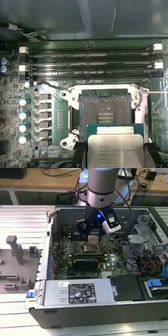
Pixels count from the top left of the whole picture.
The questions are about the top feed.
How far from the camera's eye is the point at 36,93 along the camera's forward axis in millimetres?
237

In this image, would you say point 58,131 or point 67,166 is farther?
point 58,131

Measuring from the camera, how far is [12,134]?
0.238 meters

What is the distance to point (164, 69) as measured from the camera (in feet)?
0.737

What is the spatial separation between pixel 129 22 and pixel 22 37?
12.1 centimetres

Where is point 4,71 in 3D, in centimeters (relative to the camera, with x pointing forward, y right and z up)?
(24.0, -9.2, 1.4)

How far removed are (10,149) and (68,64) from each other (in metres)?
0.117

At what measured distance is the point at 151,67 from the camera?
220mm

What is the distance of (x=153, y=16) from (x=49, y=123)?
0.520 feet

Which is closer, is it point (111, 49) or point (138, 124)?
point (138, 124)

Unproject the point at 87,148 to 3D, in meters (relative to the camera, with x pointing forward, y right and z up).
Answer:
(0.148, 0.003, -0.047)

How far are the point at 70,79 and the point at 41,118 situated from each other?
0.055 meters

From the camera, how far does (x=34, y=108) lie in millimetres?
236

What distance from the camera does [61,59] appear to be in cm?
23.4

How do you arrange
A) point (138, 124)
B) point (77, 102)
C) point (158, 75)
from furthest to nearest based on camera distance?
point (77, 102), point (158, 75), point (138, 124)

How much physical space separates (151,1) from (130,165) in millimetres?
118

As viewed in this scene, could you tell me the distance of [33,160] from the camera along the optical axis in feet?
0.769

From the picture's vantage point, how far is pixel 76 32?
8.27 inches

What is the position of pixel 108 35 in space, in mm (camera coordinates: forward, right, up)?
(220, 28, 55)

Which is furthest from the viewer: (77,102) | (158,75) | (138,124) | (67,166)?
(77,102)

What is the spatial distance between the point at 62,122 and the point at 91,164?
0.092 metres

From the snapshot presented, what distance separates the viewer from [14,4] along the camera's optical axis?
13.7cm

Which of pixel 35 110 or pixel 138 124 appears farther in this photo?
pixel 35 110
